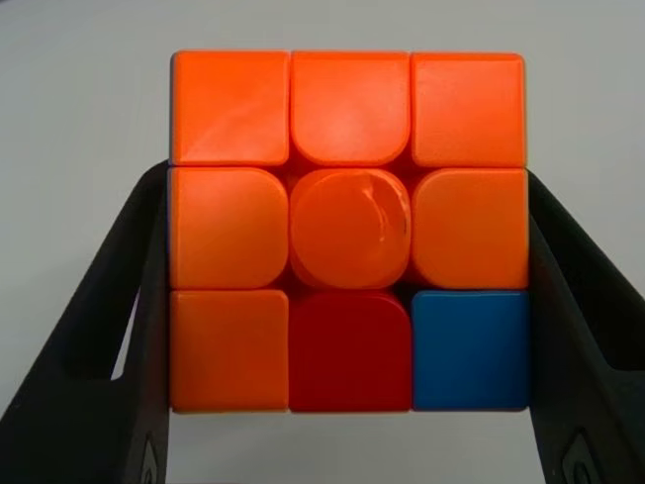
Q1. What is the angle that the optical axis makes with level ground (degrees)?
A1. 81 degrees

